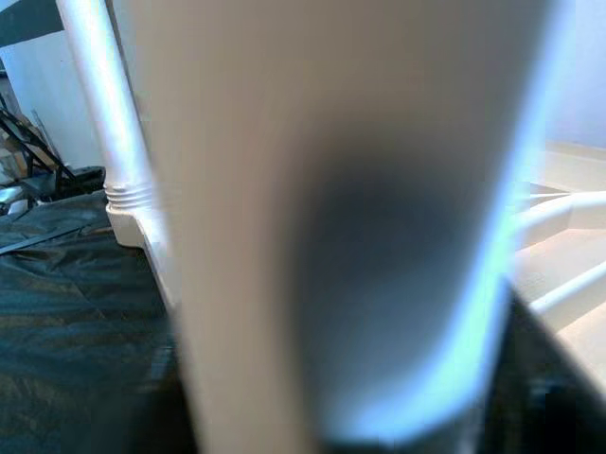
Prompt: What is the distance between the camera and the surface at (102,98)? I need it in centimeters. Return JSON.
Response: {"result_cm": 30.6}

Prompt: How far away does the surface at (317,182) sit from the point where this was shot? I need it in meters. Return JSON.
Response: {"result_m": 0.050}

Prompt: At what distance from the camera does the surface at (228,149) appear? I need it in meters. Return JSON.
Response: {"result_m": 0.050}

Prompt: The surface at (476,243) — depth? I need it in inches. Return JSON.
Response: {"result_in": 3.1}

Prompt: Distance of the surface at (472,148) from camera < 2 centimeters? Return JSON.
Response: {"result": false}

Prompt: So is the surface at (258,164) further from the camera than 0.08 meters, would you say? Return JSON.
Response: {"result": false}

